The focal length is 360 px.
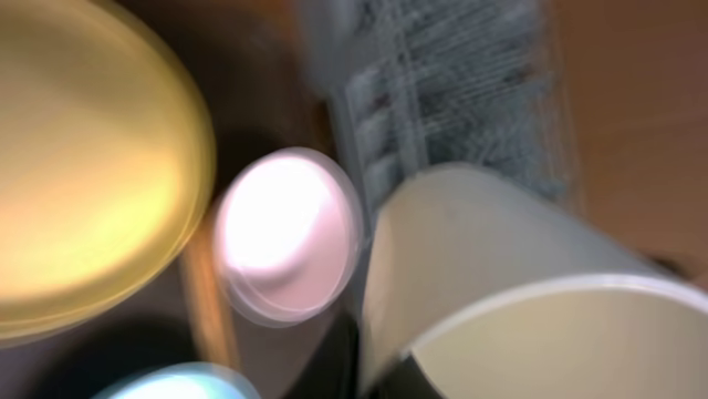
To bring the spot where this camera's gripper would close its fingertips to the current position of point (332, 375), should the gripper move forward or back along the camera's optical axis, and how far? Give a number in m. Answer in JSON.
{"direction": "back", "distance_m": 0.035}

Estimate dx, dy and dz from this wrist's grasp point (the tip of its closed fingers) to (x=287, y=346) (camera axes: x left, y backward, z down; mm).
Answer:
(59, -211, 91)

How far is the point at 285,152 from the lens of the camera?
1.060 ft

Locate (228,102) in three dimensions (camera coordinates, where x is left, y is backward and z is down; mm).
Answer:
(103, -288, -79)

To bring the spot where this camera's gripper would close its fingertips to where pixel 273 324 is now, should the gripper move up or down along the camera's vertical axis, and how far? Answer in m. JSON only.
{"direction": "down", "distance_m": 0.069}

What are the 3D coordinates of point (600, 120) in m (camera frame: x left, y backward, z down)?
(-0.500, -0.732, -0.165)

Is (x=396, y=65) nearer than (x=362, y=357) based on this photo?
No

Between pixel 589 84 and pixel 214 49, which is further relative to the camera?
pixel 589 84

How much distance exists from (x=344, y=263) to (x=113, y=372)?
0.169 m

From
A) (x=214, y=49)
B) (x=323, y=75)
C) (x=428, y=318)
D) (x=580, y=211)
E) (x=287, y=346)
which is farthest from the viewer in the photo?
(x=580, y=211)

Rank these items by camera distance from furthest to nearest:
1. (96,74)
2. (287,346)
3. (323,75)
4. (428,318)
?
(323,75) > (287,346) > (96,74) > (428,318)

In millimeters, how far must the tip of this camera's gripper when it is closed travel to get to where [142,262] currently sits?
181

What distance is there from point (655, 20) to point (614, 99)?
142mm

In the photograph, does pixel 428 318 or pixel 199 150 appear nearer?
pixel 428 318

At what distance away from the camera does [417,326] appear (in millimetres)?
65

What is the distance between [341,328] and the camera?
7.9 cm

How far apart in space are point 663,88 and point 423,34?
0.516m

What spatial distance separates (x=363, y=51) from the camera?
30.3 centimetres

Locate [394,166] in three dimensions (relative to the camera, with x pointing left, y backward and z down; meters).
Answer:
(-0.032, -0.307, -0.029)

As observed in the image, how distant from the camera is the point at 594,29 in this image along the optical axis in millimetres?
704

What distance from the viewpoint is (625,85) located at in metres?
0.694

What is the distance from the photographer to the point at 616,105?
0.710 metres

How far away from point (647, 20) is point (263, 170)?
2.558 feet

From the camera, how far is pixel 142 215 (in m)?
0.231

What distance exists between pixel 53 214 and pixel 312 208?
172 mm

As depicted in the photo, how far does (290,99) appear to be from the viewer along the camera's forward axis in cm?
33.2

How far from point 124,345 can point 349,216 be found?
18.0 centimetres
